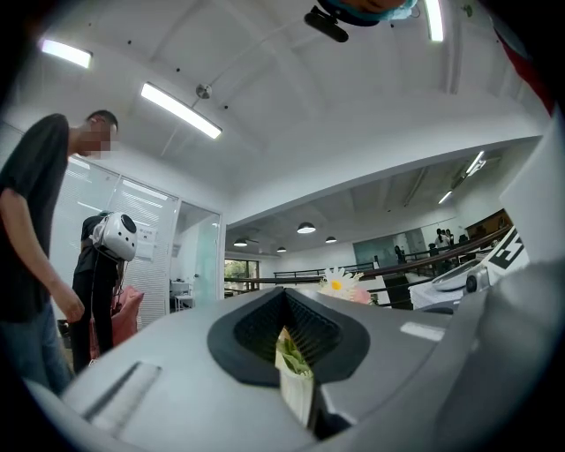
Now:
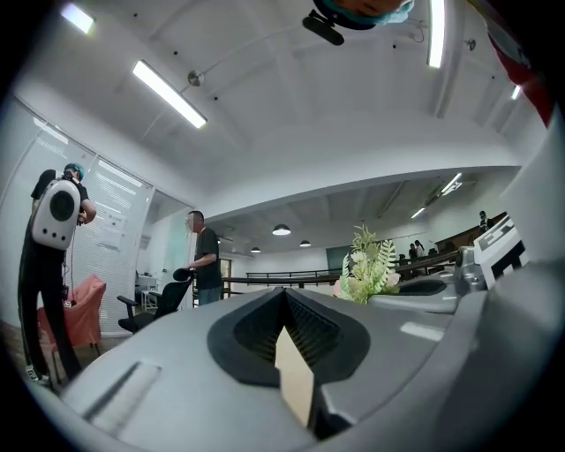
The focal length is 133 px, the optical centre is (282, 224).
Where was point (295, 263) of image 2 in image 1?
[322, 260]
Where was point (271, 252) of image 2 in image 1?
[297, 251]
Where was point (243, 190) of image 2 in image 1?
[265, 192]
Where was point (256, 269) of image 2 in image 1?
[283, 269]
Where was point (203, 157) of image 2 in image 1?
[222, 165]
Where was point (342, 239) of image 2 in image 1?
[369, 232]
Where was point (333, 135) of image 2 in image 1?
[348, 126]
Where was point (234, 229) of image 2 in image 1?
[259, 231]
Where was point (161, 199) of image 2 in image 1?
[187, 209]
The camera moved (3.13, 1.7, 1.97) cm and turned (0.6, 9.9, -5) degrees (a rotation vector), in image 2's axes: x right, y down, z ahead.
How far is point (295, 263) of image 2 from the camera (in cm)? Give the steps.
Same point in image 1: (322, 260)
Lens distortion: small
Corrected for the turn = (322, 260) rotated by (-0.6, -9.9, 5) degrees = (295, 263)
Disparity in x = 295 − 295 = 0 px, too small to triangulate
Depth by eye ≈ 641.9 cm
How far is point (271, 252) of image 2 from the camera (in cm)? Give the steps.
Same point in image 1: (297, 251)
Lens distortion: small
Corrected for the turn = (297, 251) rotated by (-0.6, -9.9, 5) degrees = (272, 253)
Disparity in x = 272 − 271 = 1 px, too small to triangulate
Depth by eye ≈ 684.3 cm
